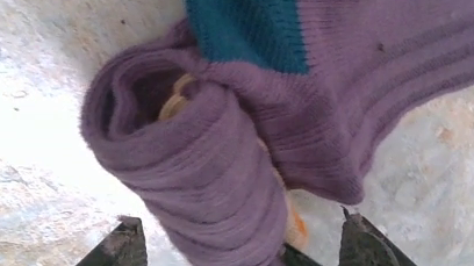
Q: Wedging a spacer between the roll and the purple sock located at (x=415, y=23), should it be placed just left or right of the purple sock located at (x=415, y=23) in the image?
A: left
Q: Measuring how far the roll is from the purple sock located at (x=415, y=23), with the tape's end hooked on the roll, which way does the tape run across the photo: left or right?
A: right
